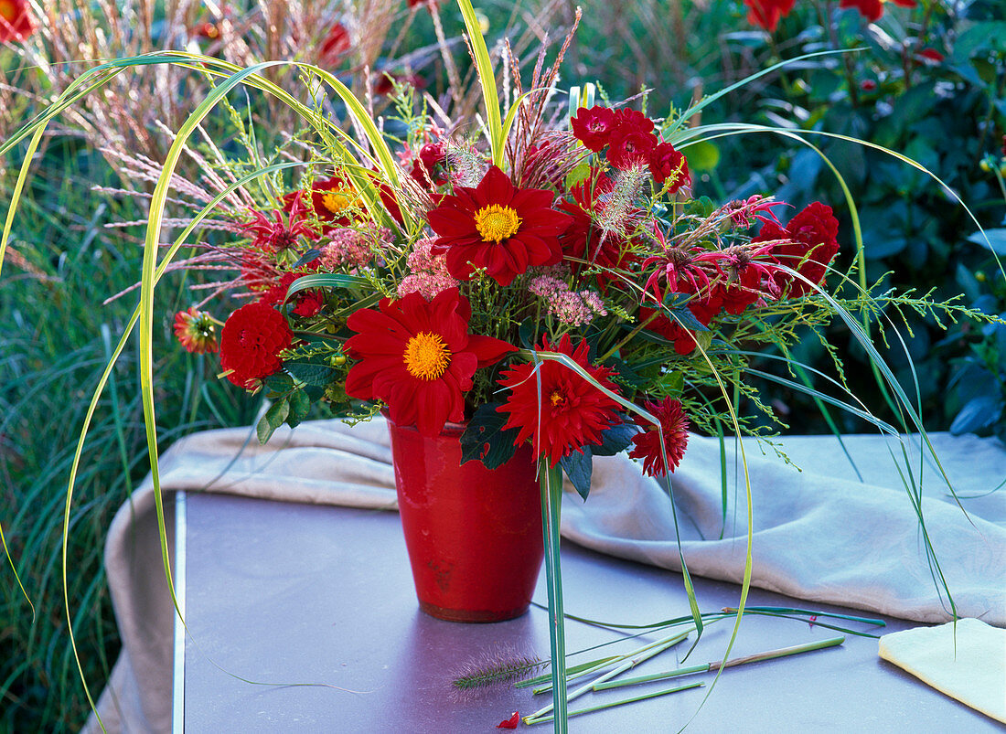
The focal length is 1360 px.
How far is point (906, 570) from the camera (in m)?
1.31
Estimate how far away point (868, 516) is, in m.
1.39
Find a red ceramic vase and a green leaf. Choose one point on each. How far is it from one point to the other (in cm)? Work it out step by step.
Red ceramic vase: at (468, 526), depth ≈ 120.9 cm
Green leaf: at (488, 438), depth ≈ 110.5 cm
Offset in the image plane ≈ 8.7 cm
Depth offset = 120.9 - 110.5 = 10.4 cm
Distance = sqrt(offset in the image plane^2 + depth offset^2) = sqrt(8.7^2 + 10.4^2) = 13.6 cm
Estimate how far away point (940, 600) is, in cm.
125.4
